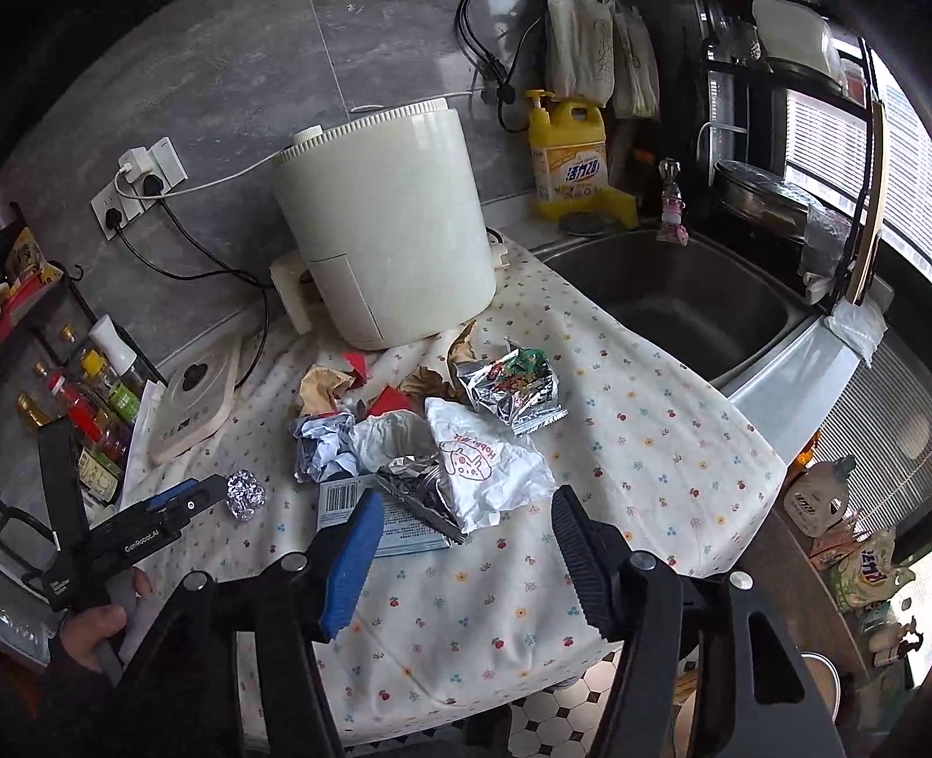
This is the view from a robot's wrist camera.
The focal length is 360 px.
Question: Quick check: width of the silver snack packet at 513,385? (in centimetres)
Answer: 7 cm

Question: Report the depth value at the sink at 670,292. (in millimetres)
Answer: 541 mm

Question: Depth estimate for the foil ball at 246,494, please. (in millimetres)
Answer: 283 mm

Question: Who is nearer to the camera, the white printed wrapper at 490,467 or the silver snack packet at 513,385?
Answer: the white printed wrapper

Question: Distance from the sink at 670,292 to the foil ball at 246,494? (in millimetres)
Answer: 685 mm

